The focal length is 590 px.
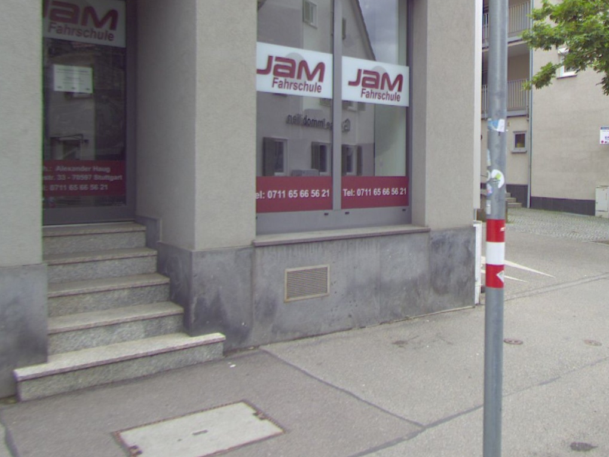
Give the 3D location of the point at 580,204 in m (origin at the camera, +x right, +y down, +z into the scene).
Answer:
(9.14, -0.72, 18.81)

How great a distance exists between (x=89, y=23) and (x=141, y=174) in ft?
4.37

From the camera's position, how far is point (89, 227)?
5329 millimetres

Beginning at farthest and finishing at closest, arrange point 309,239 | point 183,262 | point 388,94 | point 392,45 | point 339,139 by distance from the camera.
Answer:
1. point 392,45
2. point 388,94
3. point 339,139
4. point 309,239
5. point 183,262

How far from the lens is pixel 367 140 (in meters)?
6.94

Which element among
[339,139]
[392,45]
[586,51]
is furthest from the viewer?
[586,51]

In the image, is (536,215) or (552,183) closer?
(536,215)

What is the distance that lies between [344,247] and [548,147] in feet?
55.3

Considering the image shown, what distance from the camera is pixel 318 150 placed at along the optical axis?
8.07 metres

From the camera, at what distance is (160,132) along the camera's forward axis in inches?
203

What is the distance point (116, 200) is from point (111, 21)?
1518mm

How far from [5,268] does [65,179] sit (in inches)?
60.1

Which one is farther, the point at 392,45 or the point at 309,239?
the point at 392,45

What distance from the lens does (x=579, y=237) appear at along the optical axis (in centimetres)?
1220

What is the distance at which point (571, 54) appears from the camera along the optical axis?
11.6m

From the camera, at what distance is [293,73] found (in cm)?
516

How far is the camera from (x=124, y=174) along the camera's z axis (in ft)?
18.2

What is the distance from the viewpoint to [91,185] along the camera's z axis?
5414mm

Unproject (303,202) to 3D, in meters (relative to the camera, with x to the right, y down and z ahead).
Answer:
(0.00, -0.23, 5.37)

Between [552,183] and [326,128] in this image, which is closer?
[326,128]

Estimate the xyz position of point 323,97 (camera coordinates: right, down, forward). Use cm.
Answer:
(18, -116, 539)

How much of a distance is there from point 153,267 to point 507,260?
6141 millimetres

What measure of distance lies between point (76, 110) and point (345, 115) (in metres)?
4.69
